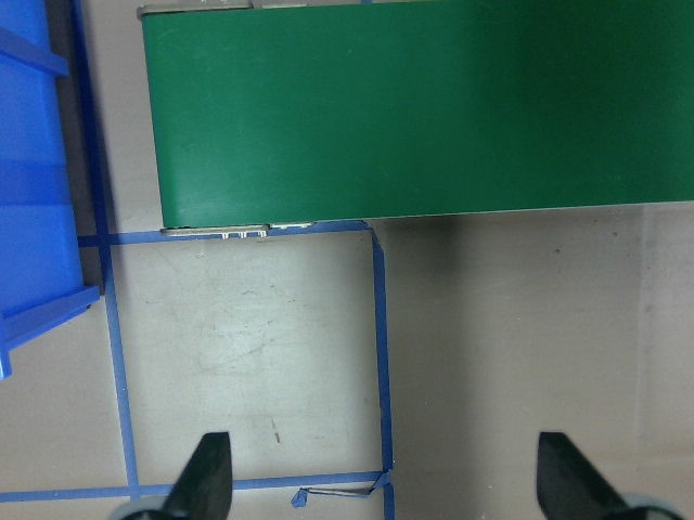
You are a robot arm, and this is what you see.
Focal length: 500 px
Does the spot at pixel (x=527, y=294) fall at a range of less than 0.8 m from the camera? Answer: Yes.
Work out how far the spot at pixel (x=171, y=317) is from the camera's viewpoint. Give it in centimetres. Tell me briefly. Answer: Relative to the camera, the spot at pixel (x=171, y=317) sits at a depth of 45.2 cm.
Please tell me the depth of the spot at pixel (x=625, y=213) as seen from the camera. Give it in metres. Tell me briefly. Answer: The camera is separated from the spot at pixel (x=625, y=213) by 0.449 m.
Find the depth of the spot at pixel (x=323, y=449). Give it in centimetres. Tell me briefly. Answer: The distance between the lens and the spot at pixel (x=323, y=449) is 47.4 cm.
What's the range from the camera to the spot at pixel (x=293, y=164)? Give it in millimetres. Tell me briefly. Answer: Looking through the camera, the spot at pixel (x=293, y=164) is about 368 mm away.
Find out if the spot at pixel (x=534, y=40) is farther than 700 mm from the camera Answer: No.
